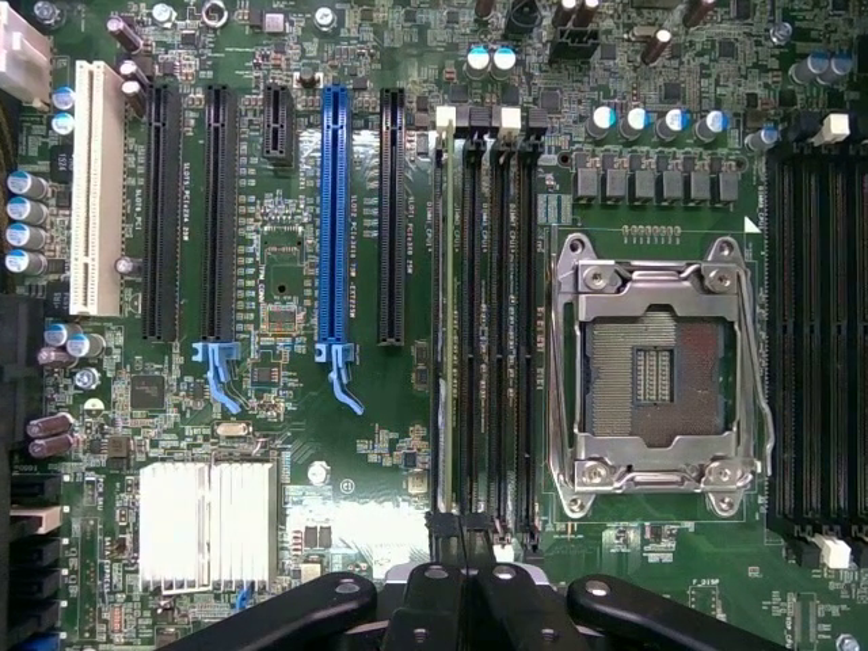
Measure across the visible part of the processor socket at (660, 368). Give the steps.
Actual size ~ 8.3 cm
Endpoints: (660, 262), (660, 491)
Size in the image = 491 - 262 = 229 px
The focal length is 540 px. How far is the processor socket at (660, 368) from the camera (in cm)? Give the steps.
Depth = focal length * actual size / size in the image = 540 * 8.3 / 229 = 19.6 cm
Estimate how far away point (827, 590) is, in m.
0.20
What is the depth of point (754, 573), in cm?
19.6
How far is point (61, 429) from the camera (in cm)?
18.5
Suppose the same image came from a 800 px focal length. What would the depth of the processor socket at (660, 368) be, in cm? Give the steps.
Depth = focal length * actual size / size in the image = 800 * 8.3 / 229 = 29.0 cm
